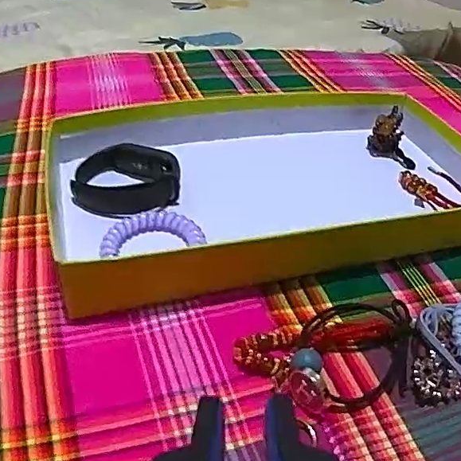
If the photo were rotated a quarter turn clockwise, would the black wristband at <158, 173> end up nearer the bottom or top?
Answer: top
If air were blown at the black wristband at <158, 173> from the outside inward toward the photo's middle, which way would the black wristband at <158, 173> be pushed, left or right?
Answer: right
